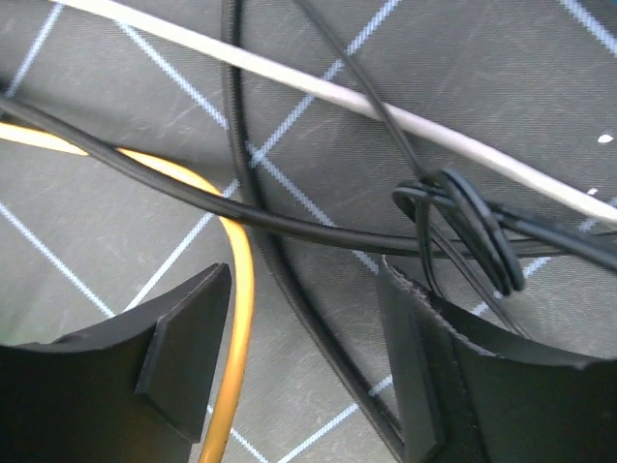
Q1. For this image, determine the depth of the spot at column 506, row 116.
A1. 13.2 centimeters

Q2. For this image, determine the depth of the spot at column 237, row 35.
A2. 14.4 centimeters

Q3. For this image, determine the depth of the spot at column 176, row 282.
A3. 17.3 centimeters

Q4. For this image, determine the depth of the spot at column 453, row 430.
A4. 7.5 centimeters

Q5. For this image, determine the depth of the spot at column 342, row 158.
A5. 14.6 centimeters

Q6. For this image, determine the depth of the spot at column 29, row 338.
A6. 19.9 centimeters

